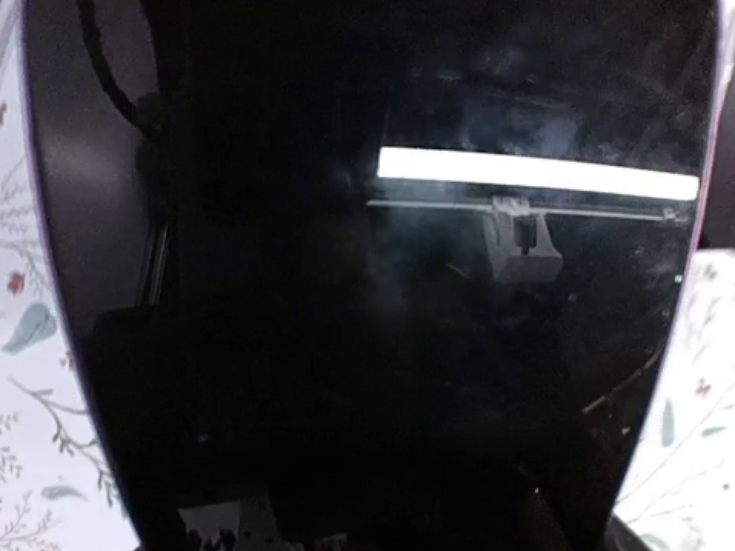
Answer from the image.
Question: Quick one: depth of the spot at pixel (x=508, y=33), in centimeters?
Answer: 4.4

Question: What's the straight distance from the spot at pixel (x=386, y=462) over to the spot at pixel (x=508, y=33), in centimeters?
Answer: 5.1

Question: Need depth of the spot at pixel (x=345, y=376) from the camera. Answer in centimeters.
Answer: 5.8

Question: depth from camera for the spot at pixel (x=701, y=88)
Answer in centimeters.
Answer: 4.6

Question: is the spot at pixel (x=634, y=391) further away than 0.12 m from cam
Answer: No

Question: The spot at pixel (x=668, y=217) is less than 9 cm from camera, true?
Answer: Yes

